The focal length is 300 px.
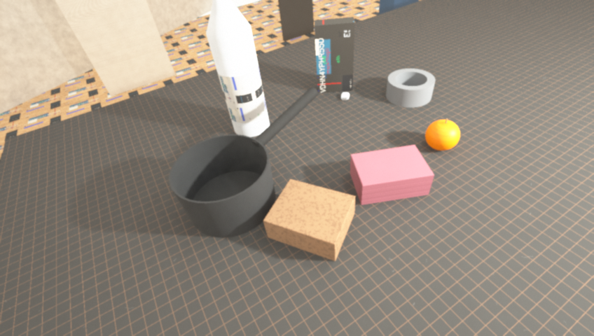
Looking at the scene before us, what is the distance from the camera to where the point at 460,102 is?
74.6cm

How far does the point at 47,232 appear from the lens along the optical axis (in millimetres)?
571

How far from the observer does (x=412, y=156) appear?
1.805 feet

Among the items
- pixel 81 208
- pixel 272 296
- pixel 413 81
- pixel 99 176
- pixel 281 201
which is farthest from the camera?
pixel 413 81

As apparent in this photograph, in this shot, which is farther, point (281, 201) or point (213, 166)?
point (213, 166)

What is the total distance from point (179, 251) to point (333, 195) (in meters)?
0.275

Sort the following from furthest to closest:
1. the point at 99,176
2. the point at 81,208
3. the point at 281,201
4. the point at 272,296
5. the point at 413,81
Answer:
the point at 413,81 → the point at 99,176 → the point at 81,208 → the point at 281,201 → the point at 272,296

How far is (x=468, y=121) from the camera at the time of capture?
68.9 cm

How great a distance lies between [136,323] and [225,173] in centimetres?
30.1

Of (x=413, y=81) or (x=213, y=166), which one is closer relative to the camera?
(x=213, y=166)

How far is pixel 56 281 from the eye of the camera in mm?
493

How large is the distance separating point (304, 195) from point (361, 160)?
0.128 metres

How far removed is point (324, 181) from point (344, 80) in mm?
350

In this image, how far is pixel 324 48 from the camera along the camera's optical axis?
0.761m

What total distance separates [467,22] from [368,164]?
91.6 centimetres

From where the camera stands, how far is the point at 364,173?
0.531 m

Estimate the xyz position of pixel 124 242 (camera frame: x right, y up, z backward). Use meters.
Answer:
(-0.304, -0.131, -0.537)

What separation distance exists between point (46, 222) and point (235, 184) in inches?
14.59

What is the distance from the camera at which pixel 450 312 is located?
401mm

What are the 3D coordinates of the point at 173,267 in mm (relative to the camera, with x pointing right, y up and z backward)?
(-199, -161, -490)

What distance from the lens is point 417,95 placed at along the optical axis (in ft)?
2.391

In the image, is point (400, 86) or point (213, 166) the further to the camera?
point (400, 86)

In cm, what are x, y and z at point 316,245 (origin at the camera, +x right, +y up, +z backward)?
(2.9, -11.8, -46.2)
